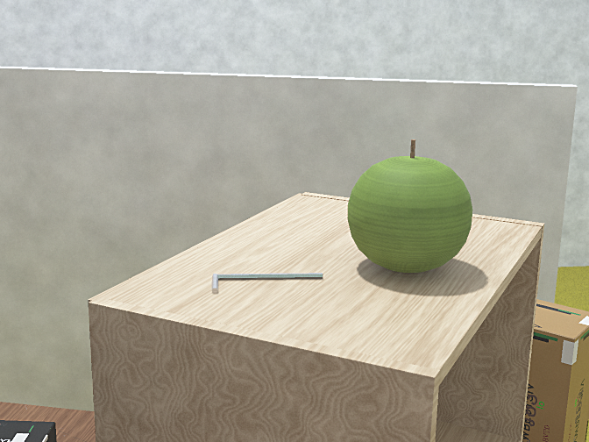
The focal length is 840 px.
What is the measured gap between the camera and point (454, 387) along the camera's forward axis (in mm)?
630

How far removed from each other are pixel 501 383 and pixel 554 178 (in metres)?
0.61

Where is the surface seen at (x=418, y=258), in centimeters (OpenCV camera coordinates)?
(6.6, 2.0, 45.3)

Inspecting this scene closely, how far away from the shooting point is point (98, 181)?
4.179 ft

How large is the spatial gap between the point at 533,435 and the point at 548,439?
1.4 cm

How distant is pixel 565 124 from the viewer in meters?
1.14

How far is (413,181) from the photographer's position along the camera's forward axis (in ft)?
1.47

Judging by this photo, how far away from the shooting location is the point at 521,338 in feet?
1.96

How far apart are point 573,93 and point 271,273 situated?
2.567ft

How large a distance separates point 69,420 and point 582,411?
558 millimetres

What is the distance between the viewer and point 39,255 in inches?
52.16

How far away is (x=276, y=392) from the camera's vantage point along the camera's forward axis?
389 millimetres

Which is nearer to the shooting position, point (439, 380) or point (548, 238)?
point (439, 380)

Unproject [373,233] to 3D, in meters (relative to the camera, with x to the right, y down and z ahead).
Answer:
(0.043, 0.007, 0.454)

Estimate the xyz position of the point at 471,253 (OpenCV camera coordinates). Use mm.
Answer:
(107, 19, 515)

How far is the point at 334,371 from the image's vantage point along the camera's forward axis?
37.3 centimetres

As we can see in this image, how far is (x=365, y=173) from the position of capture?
1.549ft

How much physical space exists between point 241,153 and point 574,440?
2.074 ft

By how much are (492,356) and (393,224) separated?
212mm
